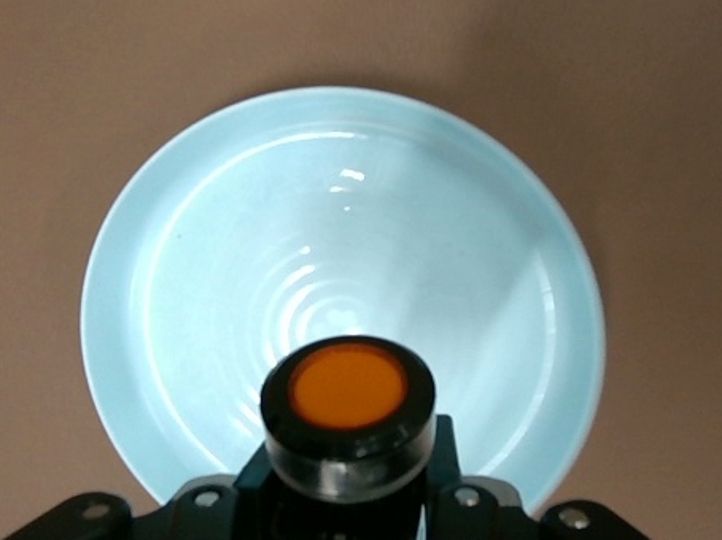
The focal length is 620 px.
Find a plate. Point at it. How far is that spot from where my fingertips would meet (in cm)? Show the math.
Where the fingertips would meet: pixel (360, 471), depth ~ 16.4 cm
Plate: pixel (307, 215), depth ~ 22.0 cm
Ahead = object depth - fingertip depth = 22.0 - 16.4 = 5.6 cm
Right of the fingertips ~ -2.2 cm
Down from the fingertips ~ -7.1 cm
Total distance = sqrt(ahead**2 + right**2 + down**2) = sqrt(5.6**2 + (-2.2)**2 + (-7.1)**2) = 9.3 cm
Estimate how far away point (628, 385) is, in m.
0.236
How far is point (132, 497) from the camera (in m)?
0.258
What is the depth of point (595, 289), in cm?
21.1
